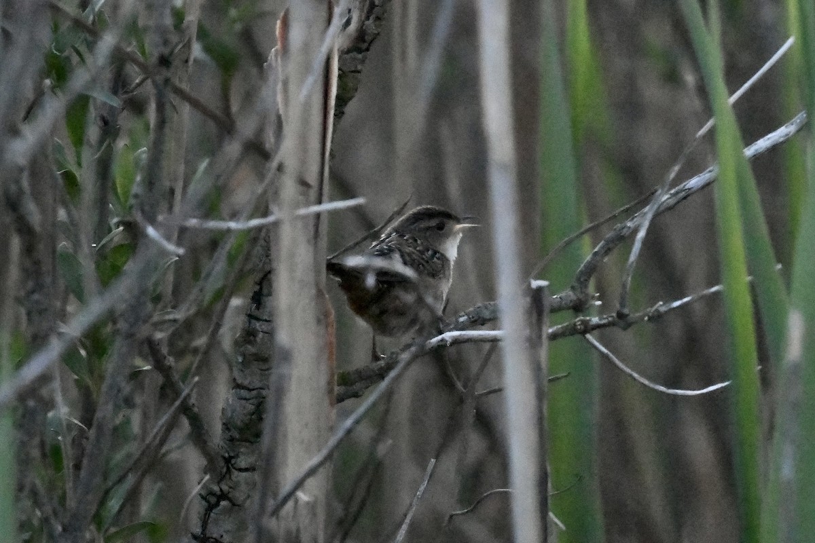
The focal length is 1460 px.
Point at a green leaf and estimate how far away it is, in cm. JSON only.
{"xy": [77, 123], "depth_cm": 61.6}
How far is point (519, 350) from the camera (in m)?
0.510
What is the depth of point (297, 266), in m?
0.528
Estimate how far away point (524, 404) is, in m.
0.510
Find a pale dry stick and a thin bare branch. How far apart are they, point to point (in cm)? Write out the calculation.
Pale dry stick: at (457, 336), depth: about 59.2 cm
Thin bare branch: at (671, 179), depth: about 59.7 cm
Difference across the image: about 10.8 cm
Depth difference = 59.7 - 59.2 = 0.5 cm
Total distance = sqrt(difference across the image^2 + depth difference^2) = sqrt(10.8^2 + 0.5^2) = 10.8 cm
